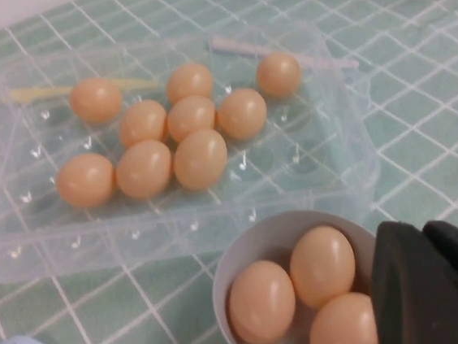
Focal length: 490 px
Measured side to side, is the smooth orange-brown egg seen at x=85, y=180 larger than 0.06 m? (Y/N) N
